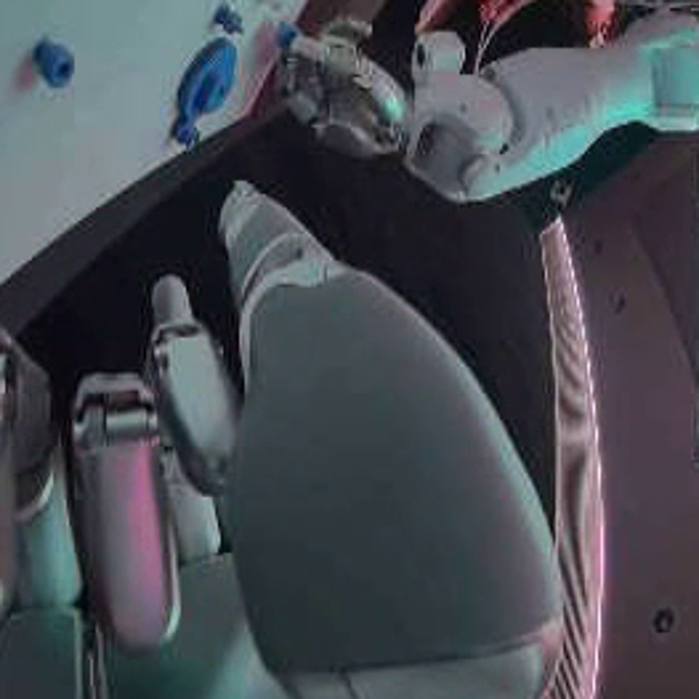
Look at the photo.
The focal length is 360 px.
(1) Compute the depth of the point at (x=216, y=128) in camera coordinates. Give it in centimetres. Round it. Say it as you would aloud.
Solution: Thirty-four centimetres.
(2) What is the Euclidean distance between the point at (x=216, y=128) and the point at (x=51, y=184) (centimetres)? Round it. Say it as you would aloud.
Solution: Twenty-two centimetres.
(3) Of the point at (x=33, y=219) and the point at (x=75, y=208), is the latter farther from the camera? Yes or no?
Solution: Yes.
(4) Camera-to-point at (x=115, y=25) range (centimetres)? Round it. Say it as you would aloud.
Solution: Twelve centimetres.
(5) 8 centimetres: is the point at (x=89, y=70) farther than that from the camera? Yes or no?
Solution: Yes.
